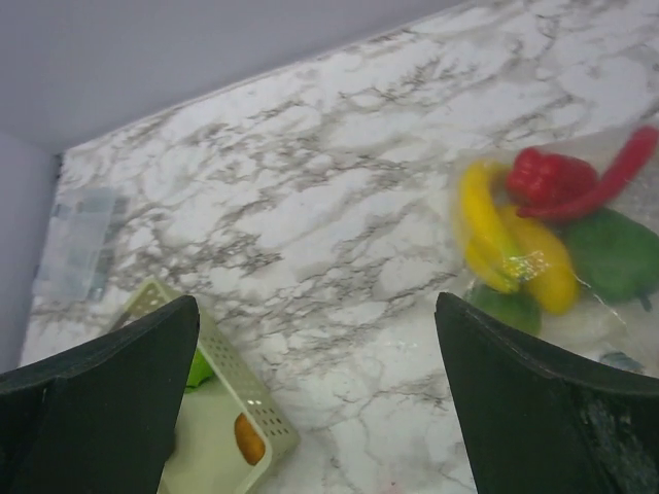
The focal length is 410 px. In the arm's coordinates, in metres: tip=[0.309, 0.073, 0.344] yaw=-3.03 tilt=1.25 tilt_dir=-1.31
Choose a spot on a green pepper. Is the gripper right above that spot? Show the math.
Green pepper: pixel (616, 252)
Spot straight below the gripper: (450, 362)
Gap right in the picture ~ 0.158 m
Gap up in the picture ~ 0.080 m
Picture right, in the arm's axes = (cos(yaw), sin(yaw)) = (cos(-3.03), sin(-3.03)) = (-0.994, -0.111)
Picture up, in the arm's axes = (-sin(yaw), cos(yaw)) = (0.111, -0.994)
Move = gap right * picture right + gap up * picture up = 0.158 * (-0.994, -0.111) + 0.080 * (0.111, -0.994) = (-0.148, -0.097) m
Goal = tip + move = (0.309, 0.073) + (-0.148, -0.097) = (0.161, -0.024) m
Distance to move = sqrt((-0.148)**2 + (-0.097)**2) = 0.177 m
Lined up (within 0.02 m)? 0.177 >= 0.02, so no
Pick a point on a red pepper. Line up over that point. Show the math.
Red pepper: pixel (551, 177)
Spot straight below the gripper: (450, 362)
Gap right in the picture ~ 0.119 m
Gap up in the picture ~ 0.152 m
Picture right, in the arm's axes = (cos(yaw), sin(yaw)) = (cos(-3.03), sin(-3.03)) = (-0.994, -0.111)
Picture up, in the arm's axes = (-sin(yaw), cos(yaw)) = (0.111, -0.994)
Move = gap right * picture right + gap up * picture up = 0.119 * (-0.994, -0.111) + 0.152 * (0.111, -0.994) = (-0.101, -0.164) m
Goal = tip + move = (0.309, 0.073) + (-0.101, -0.164) = (0.208, -0.091) m
Distance to move = sqrt((-0.101)**2 + (-0.164)**2) = 0.193 m
Lined up before moving (within 0.02 m)? 0.193 >= 0.02, so no
